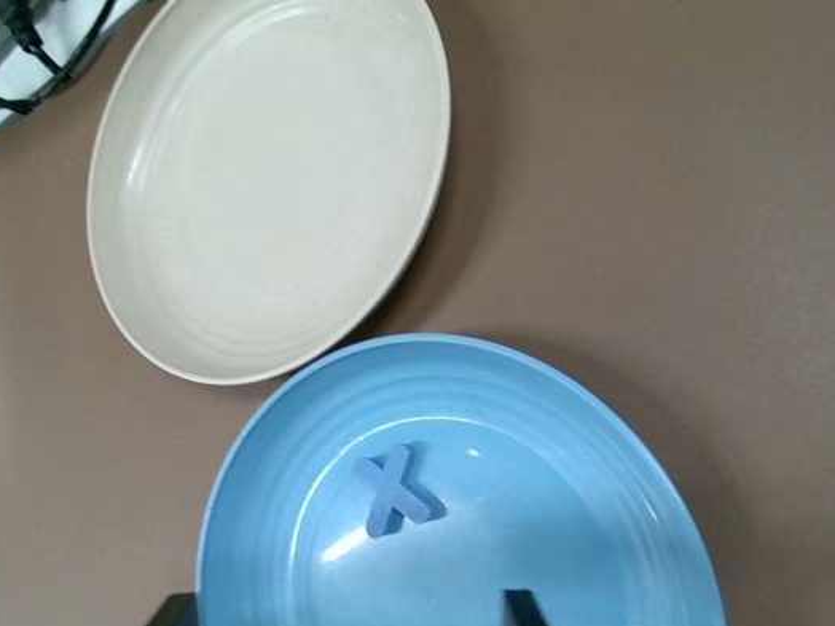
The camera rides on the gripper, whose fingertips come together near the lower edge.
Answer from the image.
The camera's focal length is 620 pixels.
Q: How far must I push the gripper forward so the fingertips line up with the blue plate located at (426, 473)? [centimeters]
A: 7.5 centimeters.
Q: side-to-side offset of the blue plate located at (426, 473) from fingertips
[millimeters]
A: 24 millimeters right.
